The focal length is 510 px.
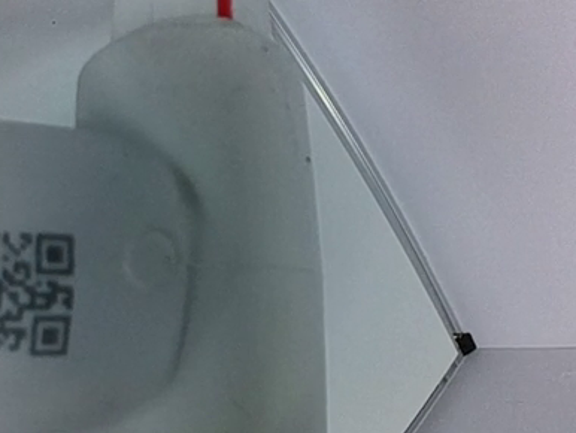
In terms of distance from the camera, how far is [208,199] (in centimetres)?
5.5

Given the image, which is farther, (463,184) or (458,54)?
(463,184)

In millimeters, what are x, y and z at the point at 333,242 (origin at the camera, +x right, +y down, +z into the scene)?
(54, 30, 605)

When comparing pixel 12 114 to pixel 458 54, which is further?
pixel 458 54

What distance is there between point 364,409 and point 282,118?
0.59 metres

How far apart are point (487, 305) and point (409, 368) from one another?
0.484 ft

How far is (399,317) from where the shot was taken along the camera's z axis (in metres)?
0.65

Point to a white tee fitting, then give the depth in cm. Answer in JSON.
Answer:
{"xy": [194, 314], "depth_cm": 5.2}

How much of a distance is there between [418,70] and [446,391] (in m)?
0.43

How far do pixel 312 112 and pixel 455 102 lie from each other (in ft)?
0.57

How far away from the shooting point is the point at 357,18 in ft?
1.91

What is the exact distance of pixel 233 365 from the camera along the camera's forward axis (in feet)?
0.17

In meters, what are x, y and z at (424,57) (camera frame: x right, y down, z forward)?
(0.159, -0.179, 0.557)

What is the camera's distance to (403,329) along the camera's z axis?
654 mm

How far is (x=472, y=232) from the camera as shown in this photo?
647mm

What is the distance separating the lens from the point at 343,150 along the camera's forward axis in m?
0.65

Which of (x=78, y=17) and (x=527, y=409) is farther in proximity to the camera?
(x=527, y=409)

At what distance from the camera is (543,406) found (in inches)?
22.03
